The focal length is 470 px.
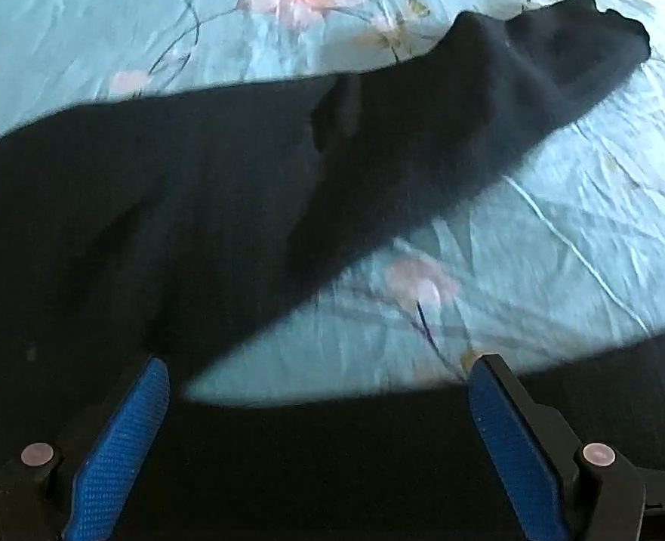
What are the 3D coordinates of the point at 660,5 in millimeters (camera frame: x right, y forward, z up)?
(387, 374, 295)

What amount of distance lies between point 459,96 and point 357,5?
159 mm

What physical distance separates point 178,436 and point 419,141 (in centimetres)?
18.7

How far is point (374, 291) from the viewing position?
20.9cm

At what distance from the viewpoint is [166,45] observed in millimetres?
315

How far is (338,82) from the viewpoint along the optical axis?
0.282m

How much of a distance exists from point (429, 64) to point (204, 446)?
261 mm

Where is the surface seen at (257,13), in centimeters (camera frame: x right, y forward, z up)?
(-6.1, 33.7, 20.9)

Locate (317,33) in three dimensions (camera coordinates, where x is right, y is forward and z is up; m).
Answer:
(-0.011, 0.325, 0.181)

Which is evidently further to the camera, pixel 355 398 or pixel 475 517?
pixel 355 398

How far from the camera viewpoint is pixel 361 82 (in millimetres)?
283

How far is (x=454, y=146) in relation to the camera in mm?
234

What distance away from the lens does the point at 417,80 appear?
0.278m

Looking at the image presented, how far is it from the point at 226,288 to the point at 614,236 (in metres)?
0.196

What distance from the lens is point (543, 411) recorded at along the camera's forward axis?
0.088m

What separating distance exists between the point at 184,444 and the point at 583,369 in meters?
0.154

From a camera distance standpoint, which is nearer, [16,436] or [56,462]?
[56,462]

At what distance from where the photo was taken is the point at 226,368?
7.44 inches

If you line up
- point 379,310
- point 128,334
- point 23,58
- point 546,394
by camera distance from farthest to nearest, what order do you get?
point 23,58
point 379,310
point 128,334
point 546,394

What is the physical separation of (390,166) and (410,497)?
16.0 centimetres

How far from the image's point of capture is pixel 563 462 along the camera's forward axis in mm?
73

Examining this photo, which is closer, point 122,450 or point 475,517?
point 122,450

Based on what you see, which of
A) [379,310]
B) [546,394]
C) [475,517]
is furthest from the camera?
[379,310]
